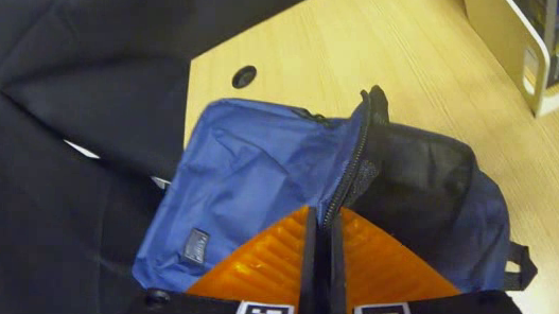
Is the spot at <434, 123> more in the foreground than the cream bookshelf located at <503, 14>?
Nope.
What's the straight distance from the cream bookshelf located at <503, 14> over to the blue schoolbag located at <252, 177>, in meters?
~0.365m.
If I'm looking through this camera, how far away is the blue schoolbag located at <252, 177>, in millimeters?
~405mm.
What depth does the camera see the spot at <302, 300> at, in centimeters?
~9.1cm.
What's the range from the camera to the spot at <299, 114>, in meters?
~0.414m.
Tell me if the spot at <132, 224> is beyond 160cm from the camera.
Nope.
